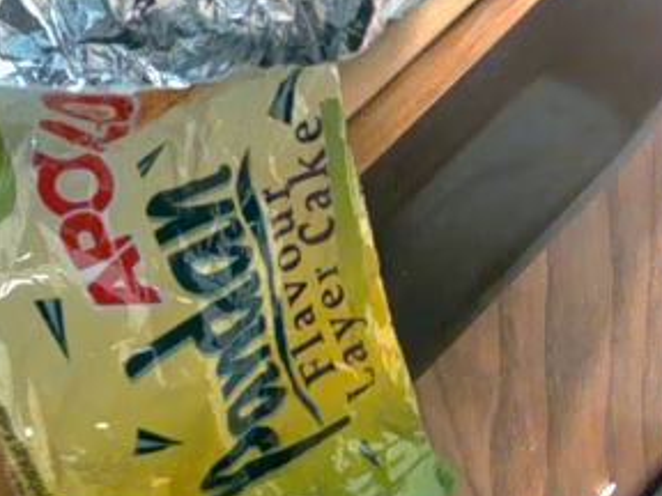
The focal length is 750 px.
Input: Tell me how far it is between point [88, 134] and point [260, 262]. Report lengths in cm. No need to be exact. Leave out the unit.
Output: 3
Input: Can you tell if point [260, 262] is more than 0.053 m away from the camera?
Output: Yes
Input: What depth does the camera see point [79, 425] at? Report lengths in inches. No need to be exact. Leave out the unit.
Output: 3
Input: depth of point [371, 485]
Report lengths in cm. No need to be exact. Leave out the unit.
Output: 10
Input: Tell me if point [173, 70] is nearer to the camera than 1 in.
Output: No
